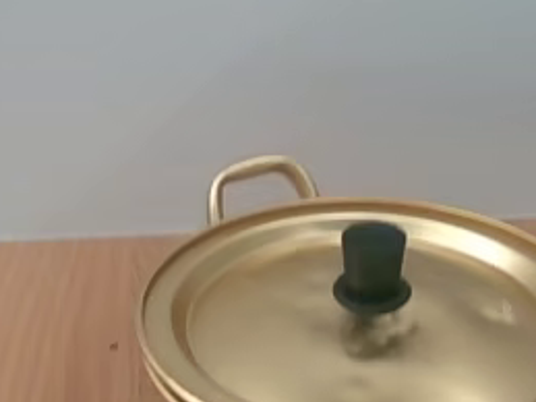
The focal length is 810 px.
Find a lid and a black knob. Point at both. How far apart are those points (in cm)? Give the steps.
Lid: pixel (383, 334), depth ≈ 27.3 cm
Black knob: pixel (369, 289), depth ≈ 28.2 cm
Gap in the image plane ≈ 1.5 cm
Depth gap = 28.2 - 27.3 = 0.9 cm
Distance = √(gap in the image plane² + depth gap²) = √(1.5² + 0.9²) = 1.7 cm
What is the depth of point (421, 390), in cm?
25.2
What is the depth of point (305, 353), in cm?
26.9
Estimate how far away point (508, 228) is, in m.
0.34
